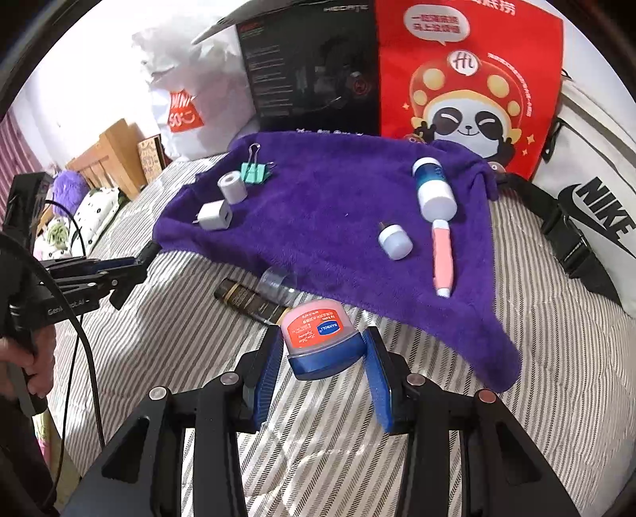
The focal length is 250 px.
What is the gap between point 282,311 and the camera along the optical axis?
0.185m

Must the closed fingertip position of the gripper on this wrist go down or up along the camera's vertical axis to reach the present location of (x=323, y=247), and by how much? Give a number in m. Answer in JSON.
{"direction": "up", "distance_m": 0.057}

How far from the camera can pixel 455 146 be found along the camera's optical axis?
0.771ft

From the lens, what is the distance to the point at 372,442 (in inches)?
5.10

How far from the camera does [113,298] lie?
17.0 cm

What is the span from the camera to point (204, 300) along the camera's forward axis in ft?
0.695

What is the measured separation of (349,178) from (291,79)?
187mm

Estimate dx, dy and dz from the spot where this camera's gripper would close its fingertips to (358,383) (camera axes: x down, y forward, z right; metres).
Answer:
(0.042, 0.026, 0.023)

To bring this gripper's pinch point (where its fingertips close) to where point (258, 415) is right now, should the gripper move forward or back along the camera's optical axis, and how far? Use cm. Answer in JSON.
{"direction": "back", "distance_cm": 6.2}

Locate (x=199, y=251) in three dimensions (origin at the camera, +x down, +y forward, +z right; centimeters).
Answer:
(-1.9, 23.8, -13.2)

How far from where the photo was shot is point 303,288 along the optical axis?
197mm

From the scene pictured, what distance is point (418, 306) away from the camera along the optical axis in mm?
152

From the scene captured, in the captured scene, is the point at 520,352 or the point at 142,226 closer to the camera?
the point at 520,352

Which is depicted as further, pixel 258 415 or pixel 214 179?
pixel 214 179

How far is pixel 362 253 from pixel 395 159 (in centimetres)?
14.5

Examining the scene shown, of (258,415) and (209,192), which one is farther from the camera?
(209,192)

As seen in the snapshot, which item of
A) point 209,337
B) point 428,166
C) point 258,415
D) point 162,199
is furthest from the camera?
point 162,199

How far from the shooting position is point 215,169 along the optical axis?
0.288 meters

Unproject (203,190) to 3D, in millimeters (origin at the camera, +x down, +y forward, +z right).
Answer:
(-102, 273, -152)

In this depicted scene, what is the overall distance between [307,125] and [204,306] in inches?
12.09

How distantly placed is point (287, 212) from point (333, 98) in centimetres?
19.2

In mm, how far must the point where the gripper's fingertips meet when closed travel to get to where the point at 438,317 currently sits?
79

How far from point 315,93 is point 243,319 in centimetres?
31.8

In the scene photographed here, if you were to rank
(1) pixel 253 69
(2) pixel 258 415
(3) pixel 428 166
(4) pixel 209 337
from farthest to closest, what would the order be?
(1) pixel 253 69
(3) pixel 428 166
(4) pixel 209 337
(2) pixel 258 415

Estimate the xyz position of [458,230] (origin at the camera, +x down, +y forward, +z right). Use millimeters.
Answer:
(-40, 216, 136)

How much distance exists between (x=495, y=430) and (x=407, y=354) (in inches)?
4.53

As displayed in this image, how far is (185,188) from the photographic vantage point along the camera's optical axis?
0.864ft
